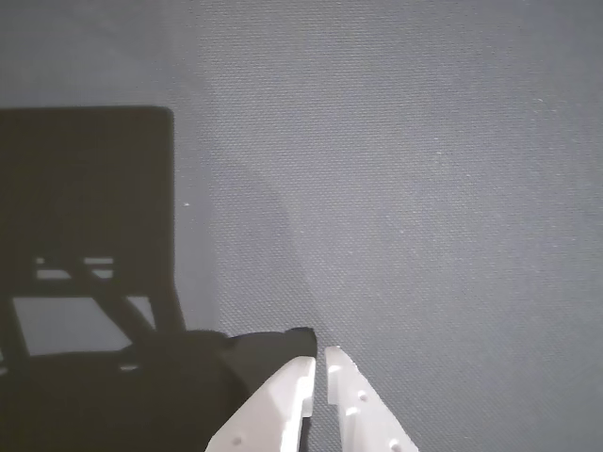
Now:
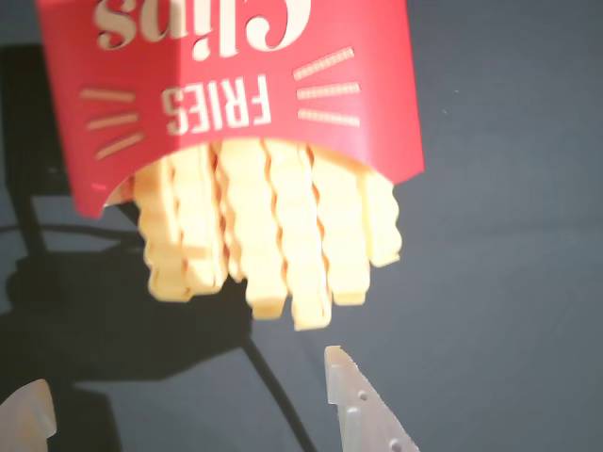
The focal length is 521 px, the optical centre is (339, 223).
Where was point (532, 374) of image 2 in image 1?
[539, 106]
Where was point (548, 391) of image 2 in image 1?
[567, 143]
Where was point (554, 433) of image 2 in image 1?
[586, 229]
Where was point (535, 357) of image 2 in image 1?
[539, 80]
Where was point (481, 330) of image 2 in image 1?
[459, 20]
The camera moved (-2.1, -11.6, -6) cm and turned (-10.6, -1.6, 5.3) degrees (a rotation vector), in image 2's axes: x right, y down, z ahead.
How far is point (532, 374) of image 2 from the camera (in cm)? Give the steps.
Match in image 1: (539, 106)
Lens distortion: too large to triangulate
Estimated depth ≈ 17.6 cm
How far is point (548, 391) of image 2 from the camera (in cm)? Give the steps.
Match in image 1: (567, 143)
Lens distortion: too large to triangulate
Estimated depth ≈ 17.7 cm
